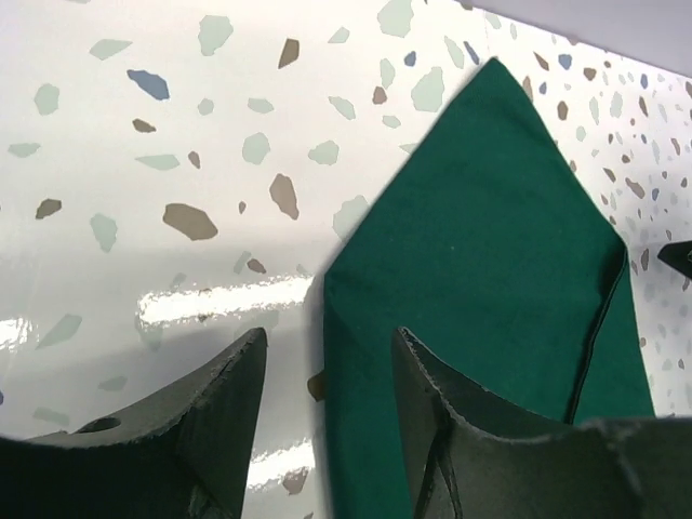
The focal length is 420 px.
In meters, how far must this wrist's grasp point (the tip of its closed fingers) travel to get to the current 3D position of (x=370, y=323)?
0.053

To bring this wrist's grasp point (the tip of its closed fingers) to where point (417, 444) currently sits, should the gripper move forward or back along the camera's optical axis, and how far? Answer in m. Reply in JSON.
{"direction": "back", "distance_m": 0.055}

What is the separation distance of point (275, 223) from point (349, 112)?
0.231 ft

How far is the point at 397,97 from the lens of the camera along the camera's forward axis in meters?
0.226

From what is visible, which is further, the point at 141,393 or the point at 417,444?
the point at 141,393

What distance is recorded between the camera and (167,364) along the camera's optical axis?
15.7 cm

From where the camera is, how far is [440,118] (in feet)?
0.783

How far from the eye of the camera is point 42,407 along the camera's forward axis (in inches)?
5.38

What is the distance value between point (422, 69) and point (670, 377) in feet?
1.074

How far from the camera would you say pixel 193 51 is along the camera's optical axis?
0.566 ft

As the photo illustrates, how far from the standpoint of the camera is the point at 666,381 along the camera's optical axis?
1.137 ft

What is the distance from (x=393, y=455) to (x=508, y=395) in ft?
0.281

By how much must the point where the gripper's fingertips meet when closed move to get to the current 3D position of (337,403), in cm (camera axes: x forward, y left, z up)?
(3.9, -0.1, -3.8)

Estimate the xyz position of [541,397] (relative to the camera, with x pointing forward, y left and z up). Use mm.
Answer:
(256, -115, -82)

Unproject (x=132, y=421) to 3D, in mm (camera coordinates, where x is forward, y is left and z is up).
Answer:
(72, 38, -27)

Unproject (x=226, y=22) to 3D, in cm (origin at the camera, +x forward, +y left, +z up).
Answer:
(18.1, 5.5, 10.4)

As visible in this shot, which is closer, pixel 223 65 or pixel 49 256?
pixel 49 256

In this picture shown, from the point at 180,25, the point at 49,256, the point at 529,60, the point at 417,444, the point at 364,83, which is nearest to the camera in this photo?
the point at 417,444

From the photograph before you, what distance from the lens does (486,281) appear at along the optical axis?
24.3 cm

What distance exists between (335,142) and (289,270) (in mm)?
67

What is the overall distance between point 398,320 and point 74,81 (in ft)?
0.541

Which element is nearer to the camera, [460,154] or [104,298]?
[104,298]

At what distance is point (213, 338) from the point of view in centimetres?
16.6

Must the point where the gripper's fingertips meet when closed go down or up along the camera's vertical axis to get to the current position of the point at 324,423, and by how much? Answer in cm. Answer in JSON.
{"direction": "down", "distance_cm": 4.7}

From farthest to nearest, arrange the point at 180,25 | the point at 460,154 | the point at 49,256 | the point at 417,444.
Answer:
the point at 460,154 → the point at 180,25 → the point at 49,256 → the point at 417,444

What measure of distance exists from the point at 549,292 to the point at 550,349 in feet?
0.120

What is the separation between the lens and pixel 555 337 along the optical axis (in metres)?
0.268
